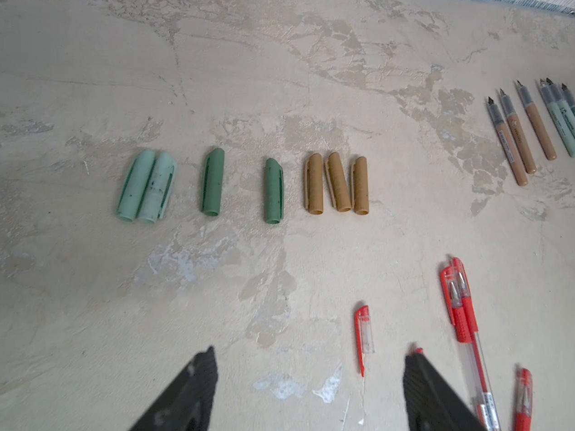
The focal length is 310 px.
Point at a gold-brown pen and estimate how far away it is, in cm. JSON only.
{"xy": [528, 103], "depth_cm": 44.8}
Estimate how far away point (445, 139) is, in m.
0.382
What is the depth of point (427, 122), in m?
0.384
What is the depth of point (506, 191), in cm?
38.0
